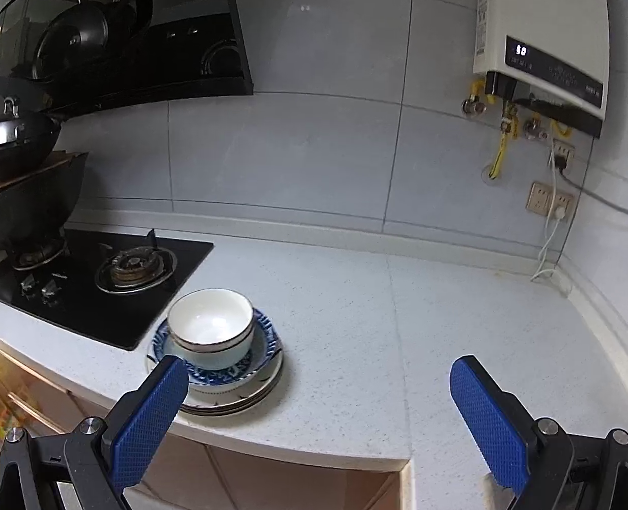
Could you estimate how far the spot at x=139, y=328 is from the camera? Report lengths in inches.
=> The camera sees the spot at x=139, y=328 at a depth of 19.1 in.
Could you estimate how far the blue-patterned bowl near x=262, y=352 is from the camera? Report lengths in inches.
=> The camera sees the blue-patterned bowl near x=262, y=352 at a depth of 15.6 in.
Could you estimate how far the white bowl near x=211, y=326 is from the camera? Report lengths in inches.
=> The camera sees the white bowl near x=211, y=326 at a depth of 14.6 in.
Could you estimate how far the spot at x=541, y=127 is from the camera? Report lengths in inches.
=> The camera sees the spot at x=541, y=127 at a depth of 22.3 in.
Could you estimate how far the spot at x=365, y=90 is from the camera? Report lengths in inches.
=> The camera sees the spot at x=365, y=90 at a depth of 25.5 in.
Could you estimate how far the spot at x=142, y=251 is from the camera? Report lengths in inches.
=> The camera sees the spot at x=142, y=251 at a depth of 26.6 in.
